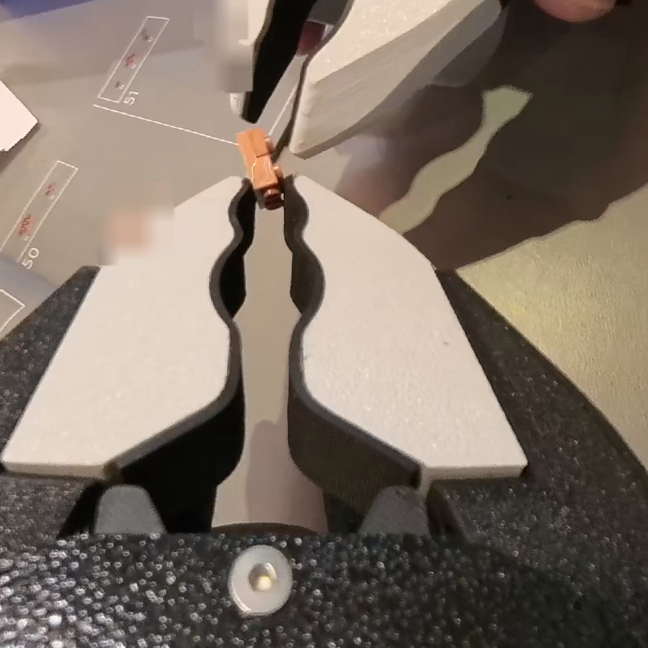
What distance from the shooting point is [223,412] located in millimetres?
73

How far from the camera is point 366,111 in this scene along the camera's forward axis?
0.113m

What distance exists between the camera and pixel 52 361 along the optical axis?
7.4 cm

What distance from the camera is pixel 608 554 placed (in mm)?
64

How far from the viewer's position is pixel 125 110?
240 mm

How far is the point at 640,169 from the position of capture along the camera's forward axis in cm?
16.0

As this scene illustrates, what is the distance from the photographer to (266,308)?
0.191m

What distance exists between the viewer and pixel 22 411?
0.224ft

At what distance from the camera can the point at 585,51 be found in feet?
0.566
